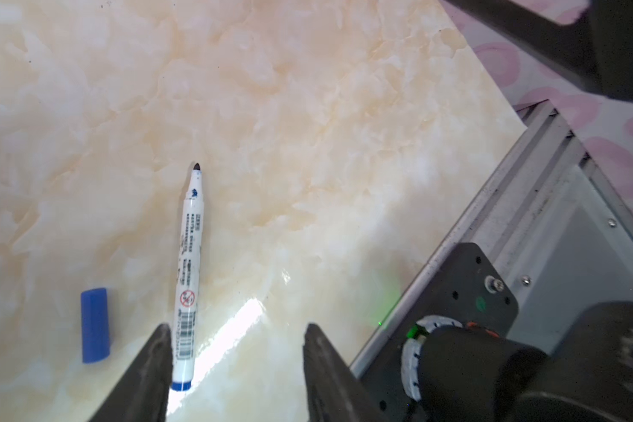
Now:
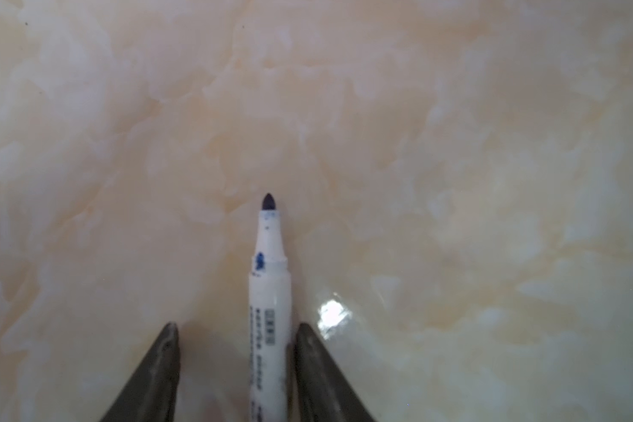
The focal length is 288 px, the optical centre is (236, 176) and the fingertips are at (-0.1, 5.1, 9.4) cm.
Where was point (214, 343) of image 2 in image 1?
[147, 239]
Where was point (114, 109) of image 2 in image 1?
[88, 114]
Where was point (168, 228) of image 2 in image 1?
[121, 179]
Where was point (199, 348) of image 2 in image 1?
[139, 242]
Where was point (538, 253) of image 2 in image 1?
[301, 190]
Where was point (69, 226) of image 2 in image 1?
[59, 179]
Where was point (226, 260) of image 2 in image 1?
[155, 196]
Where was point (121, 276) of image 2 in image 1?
[93, 206]
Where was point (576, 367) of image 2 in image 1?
[316, 239]
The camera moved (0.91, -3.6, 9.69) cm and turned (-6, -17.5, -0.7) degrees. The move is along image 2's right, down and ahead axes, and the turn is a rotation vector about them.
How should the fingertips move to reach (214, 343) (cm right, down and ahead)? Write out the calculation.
Same point in image 1: (147, 239)
Lens distortion: small
Without the rotation = (147, 239) rotated by (6, 17.5, 0.7) degrees = (238, 205)
Parallax in y = 205 - 343 = -138 px
Pixels from centre = 205 - 176 = 29 px
Depth = (focal length × move down - pixels from centre × move ahead) / parallax = (288 × (-3.6) - 29 × 9.69) / (-138) = (-1036.8 - 281.01) / (-138) = -1317.81 / (-138) = 9.5 cm
Right of the camera ≈ -0.7 cm
Down from the camera ≈ 5.2 cm
Offset = (right, down, depth) - fingertips = (-0.7, 5.2, 9.5) - (-0.1, 5.1, 9.4) = (-0.6, 0.1, 0.1) cm
Between the fingers? yes
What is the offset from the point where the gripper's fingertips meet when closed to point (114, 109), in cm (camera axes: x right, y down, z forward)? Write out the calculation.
Same point in image 1: (88, 114)
Lens distortion: small
Without the rotation = (88, 114) rotated by (6, 17.5, 0.7) degrees = (185, 88)
Parallax in x = 185 - 114 = 71 px
Pixels from centre = 185 - 236 = -51 px
Depth = (focal length × move right - pixels from centre × move ahead) / parallax = (288 × 0.91 - (-51) × 9.69) / 71 = (262.08 - (-494.19)) / 71 = 756.27 / 71 = 10.7 cm
Right of the camera ≈ -4.5 cm
Down from the camera ≈ -2.3 cm
Offset = (right, down, depth) - fingertips = (-4.5, -2.3, 10.7) - (-0.1, 5.1, 9.4) = (-4.4, -7.4, 1.3) cm
Between the fingers? no
